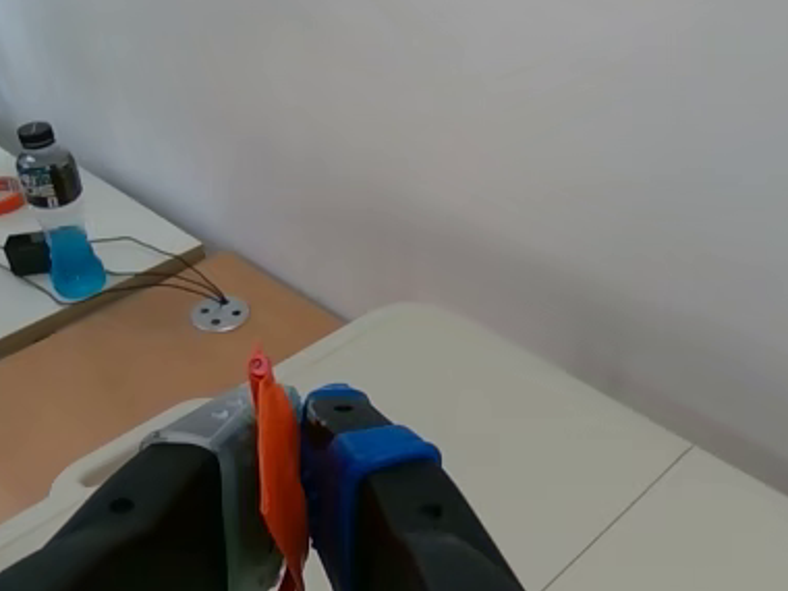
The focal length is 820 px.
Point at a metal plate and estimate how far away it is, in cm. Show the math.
Pixel: (212, 316)
Endpoints: (191, 319), (249, 314)
Size in the image = √((249 − 191)² + (319 − 314)²) = 58 px
True size ≈ 7.4 cm
Distance from the camera = focal length × true size ÷ size in the image = 820 × 7.4 ÷ 58 = 104.6 cm
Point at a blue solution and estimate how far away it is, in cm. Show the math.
Pixel: (79, 276)
Endpoints: (62, 226), (86, 297)
Size in the image = √((86 − 62)² + (297 − 226)²) = 75 px
True size ≈ 9.4 cm
Distance from the camera = focal length × true size ÷ size in the image = 820 × 9.4 ÷ 75 = 102.8 cm
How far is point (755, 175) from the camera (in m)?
0.581
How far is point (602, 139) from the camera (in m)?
0.655
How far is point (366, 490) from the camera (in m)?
0.099
